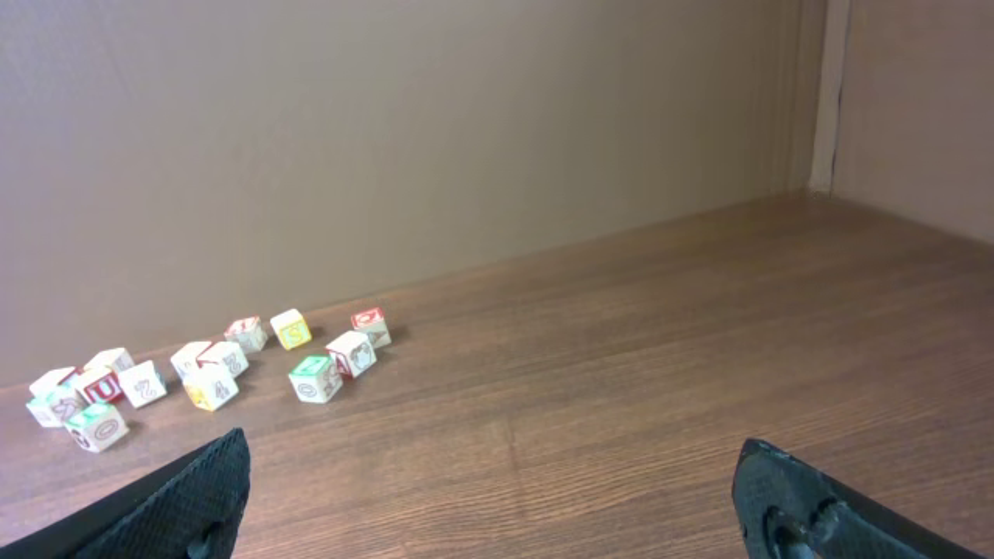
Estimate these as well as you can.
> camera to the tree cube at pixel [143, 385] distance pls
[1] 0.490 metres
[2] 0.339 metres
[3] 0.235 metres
[1] 0.490 metres
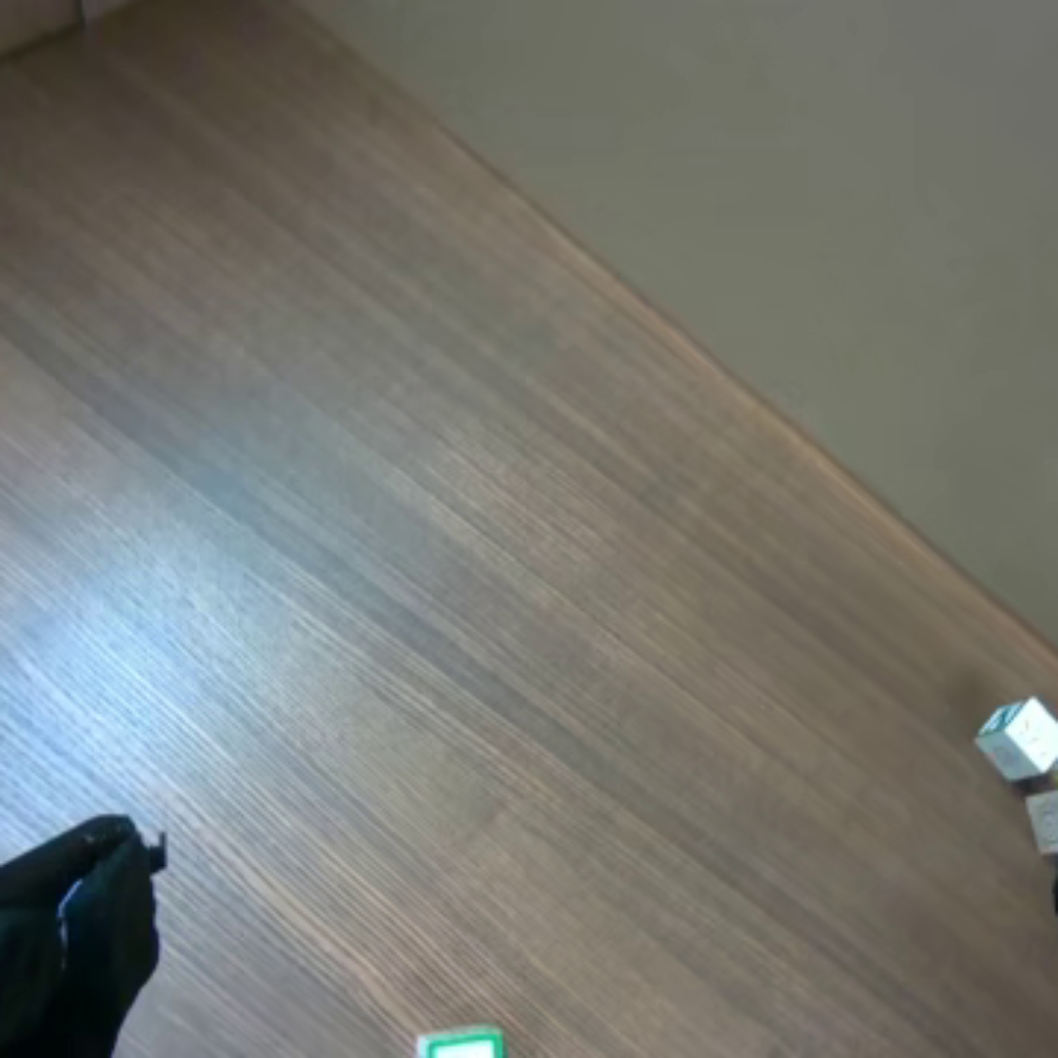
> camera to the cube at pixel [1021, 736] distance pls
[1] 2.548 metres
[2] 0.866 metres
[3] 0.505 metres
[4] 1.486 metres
[3] 0.505 metres
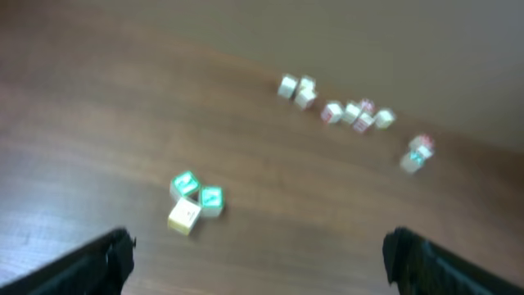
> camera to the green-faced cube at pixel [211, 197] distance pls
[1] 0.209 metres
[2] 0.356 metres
[2] 0.356 metres
